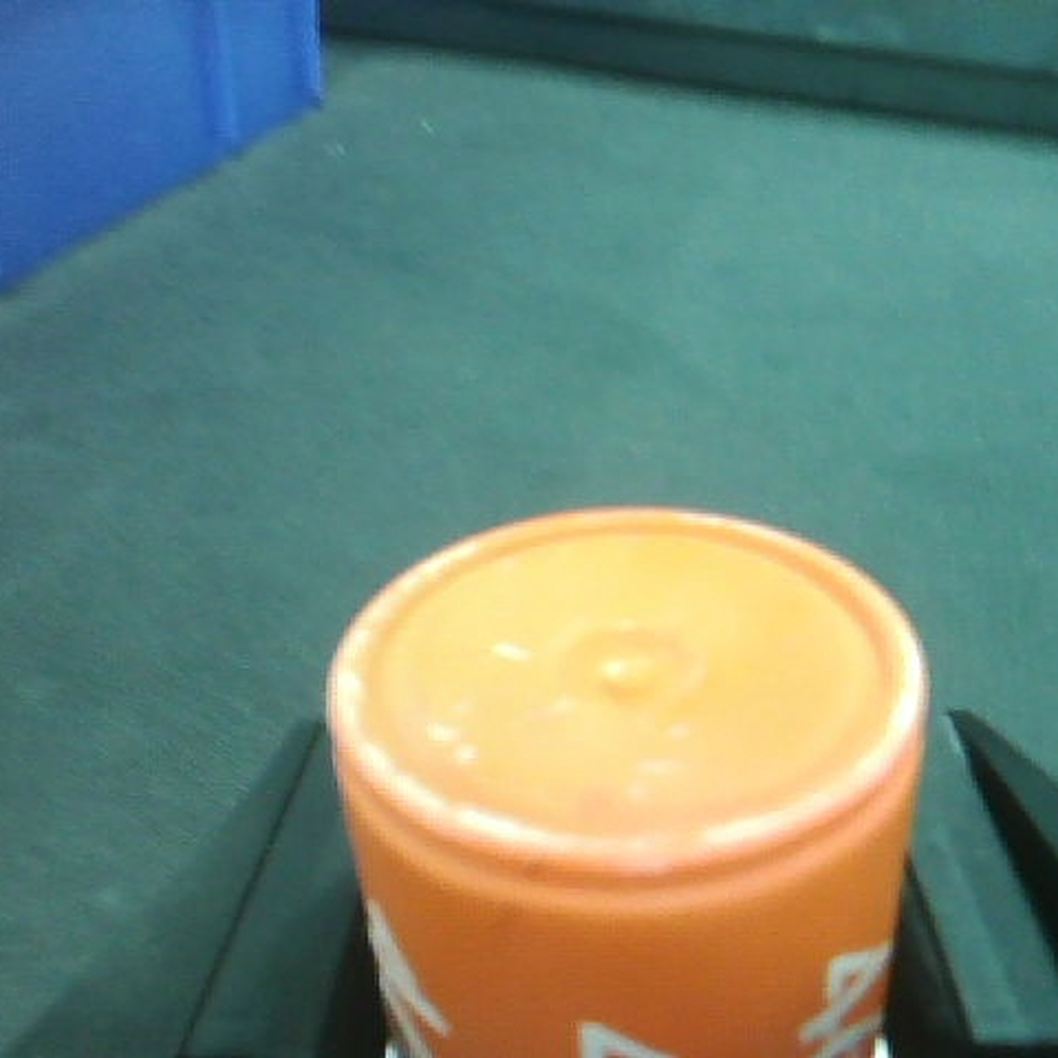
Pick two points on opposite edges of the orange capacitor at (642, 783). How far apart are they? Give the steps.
True span ≈ 3.9 cm
Opposite edges: (340, 783), (918, 783)
Span in pixels = 918 - 340 = 578 px
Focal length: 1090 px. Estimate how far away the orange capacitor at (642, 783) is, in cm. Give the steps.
Depth = focal length × true span / span in pixels = 1090 × 3.9 / 578 = 7.4 cm
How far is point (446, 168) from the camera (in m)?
0.632
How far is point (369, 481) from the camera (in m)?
0.381
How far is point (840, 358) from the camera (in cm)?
48.6
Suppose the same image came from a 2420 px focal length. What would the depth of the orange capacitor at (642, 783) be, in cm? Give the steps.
Depth = focal length × true span / span in pixels = 2420 × 3.9 / 578 = 16.3 cm
